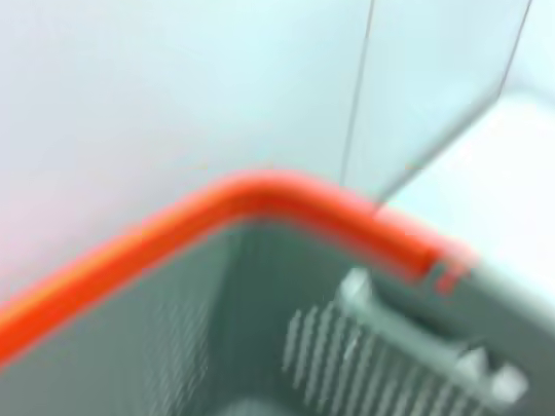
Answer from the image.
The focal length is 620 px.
- Depth estimate for the storage bin near [285, 310], please. Use cm. Return JSON.
- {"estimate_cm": 39.6}
- If you measured straight from pixel [70, 254] to the pale wall near [128, 84] with a ruler, what would you get, in cm? Return JSON.
- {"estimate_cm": 9.4}
- Give me the range from the camera to the pale wall near [128, 84]. Use cm. Return JSON.
- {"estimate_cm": 30.8}
- Pixel [139, 25] to the storage bin near [285, 310], how far, in cm? Return JSON.
- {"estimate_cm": 19.4}
- If I'm looking through this camera, how far away is pixel [70, 254], in cm? Return JSON.
- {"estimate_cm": 32.8}
- From where this photo was taken, how far away is pixel [102, 218], in cm? Return JSON.
- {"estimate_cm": 33.4}
